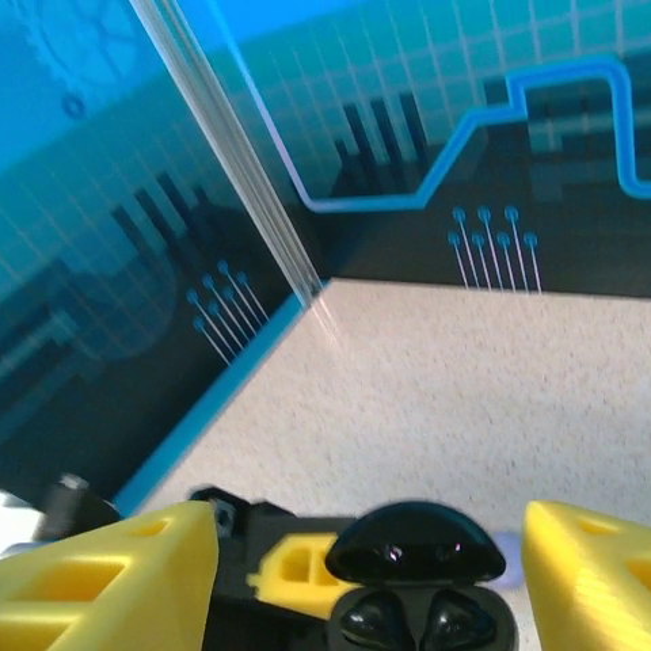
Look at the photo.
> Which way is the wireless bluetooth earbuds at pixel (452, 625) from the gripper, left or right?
Looks like right.
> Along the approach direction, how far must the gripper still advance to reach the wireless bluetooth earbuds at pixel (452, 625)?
1.6 centimeters more.
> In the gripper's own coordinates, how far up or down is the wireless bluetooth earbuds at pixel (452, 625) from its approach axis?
It's 5.0 centimeters down in the gripper's frame.
